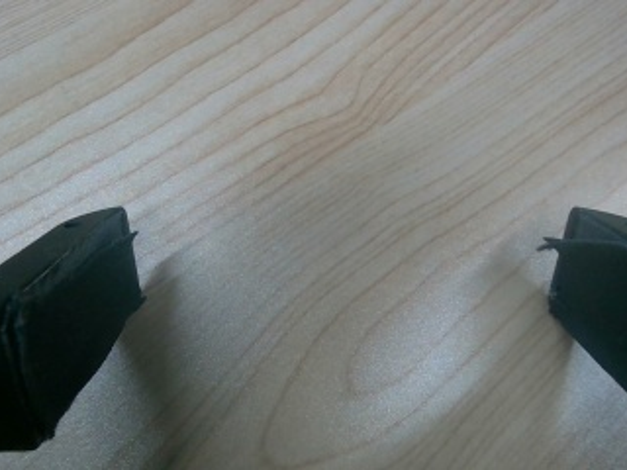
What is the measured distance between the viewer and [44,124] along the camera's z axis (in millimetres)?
114

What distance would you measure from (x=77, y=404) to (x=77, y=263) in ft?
0.13

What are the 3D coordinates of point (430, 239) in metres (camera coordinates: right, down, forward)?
(0.028, 0.001, 0.102)

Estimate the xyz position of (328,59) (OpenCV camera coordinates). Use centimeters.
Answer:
(0.4, -5.0, 12.1)

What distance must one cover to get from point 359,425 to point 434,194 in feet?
0.19

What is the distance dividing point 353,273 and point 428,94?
0.181 ft

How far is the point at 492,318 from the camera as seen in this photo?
0.312 feet

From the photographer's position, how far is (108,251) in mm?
76

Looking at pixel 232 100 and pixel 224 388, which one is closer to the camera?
pixel 224 388

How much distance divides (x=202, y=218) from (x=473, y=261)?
66 millimetres

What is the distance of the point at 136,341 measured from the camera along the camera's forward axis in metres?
0.09

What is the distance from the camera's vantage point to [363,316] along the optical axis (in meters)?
0.10

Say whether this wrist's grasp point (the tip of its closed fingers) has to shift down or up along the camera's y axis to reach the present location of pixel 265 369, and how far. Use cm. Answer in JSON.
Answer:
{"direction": "down", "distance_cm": 3.3}

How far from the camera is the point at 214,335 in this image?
0.09 metres

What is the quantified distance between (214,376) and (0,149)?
8.3 cm

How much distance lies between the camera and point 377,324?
9.5 cm

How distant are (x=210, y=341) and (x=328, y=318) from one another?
0.087 feet

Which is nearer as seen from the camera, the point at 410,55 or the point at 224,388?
the point at 224,388

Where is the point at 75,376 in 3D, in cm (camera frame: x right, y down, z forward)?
(-3.8, 2.2, 6.7)

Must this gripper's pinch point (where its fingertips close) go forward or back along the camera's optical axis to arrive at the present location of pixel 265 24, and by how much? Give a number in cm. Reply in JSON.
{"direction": "forward", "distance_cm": 1.8}

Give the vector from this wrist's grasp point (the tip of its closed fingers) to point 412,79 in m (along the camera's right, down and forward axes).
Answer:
(0.023, -0.039, 0.011)

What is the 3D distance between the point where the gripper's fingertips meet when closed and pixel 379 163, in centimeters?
1.8

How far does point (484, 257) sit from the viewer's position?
0.10m

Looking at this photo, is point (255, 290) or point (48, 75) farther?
point (48, 75)

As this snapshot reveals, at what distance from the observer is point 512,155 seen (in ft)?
0.36
